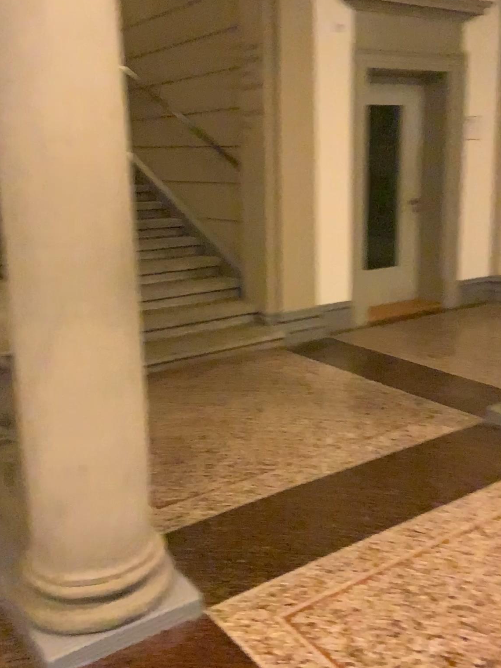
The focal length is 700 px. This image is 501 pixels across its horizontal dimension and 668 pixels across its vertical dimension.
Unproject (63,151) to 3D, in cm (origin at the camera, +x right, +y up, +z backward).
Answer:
(-52, 50, -192)

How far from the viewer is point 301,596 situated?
7.93ft

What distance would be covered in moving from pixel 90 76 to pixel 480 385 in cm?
319

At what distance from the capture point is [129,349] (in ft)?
7.14

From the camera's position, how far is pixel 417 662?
6.92 feet

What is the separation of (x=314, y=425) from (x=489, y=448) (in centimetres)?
93

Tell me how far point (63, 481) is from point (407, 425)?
2.27 meters

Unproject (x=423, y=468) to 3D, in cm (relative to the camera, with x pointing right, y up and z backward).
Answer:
(82, -64, -336)

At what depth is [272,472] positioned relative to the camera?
3.38 metres

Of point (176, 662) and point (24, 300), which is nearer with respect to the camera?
point (24, 300)

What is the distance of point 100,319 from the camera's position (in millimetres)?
2073

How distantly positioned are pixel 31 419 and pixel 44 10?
1.14 metres

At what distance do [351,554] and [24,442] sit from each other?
4.22ft

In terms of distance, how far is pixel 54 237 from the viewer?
195 cm

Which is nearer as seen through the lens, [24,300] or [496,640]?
[24,300]

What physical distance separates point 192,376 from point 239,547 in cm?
219

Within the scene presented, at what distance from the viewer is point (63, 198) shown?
1.94 m

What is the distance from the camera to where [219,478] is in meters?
3.32

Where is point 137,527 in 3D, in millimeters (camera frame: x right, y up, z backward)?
(-367, -625, -2290)

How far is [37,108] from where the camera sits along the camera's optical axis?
186 centimetres
